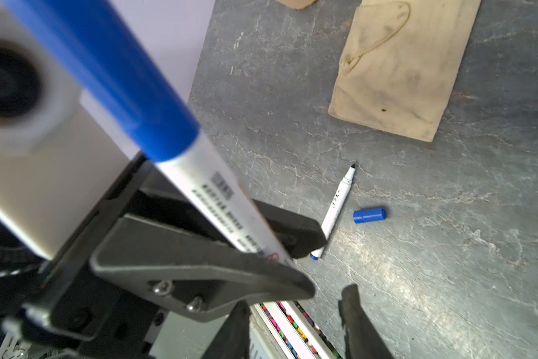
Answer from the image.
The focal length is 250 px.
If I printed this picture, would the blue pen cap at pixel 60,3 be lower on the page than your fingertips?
no
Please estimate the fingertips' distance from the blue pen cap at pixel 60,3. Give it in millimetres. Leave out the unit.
100
